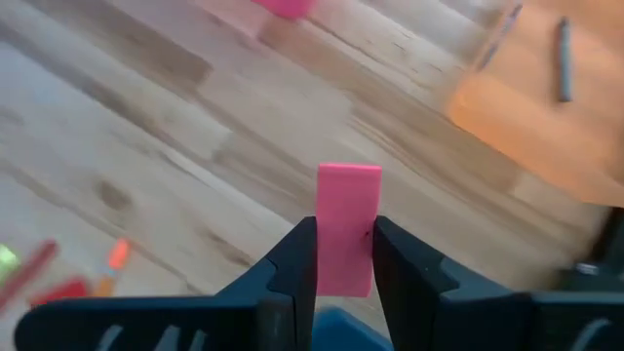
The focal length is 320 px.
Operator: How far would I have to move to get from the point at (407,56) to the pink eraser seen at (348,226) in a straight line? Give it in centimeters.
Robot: ~26.3 centimeters.
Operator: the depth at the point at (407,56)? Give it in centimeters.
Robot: ~31.1 centimeters.
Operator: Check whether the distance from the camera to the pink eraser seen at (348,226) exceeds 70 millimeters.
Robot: Yes.
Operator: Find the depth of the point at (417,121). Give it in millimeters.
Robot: ~304 millimeters.
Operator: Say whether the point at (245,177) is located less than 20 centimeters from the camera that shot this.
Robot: No.
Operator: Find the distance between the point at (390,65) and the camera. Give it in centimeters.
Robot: ~30.9 centimeters.
